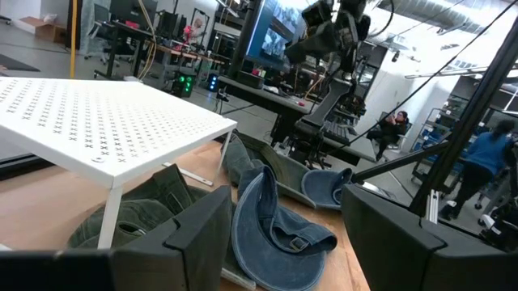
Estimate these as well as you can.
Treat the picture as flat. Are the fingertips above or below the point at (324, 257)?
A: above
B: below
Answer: A
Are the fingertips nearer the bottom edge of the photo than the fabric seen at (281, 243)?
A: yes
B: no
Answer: B
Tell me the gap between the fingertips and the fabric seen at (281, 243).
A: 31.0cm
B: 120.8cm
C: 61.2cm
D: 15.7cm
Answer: A
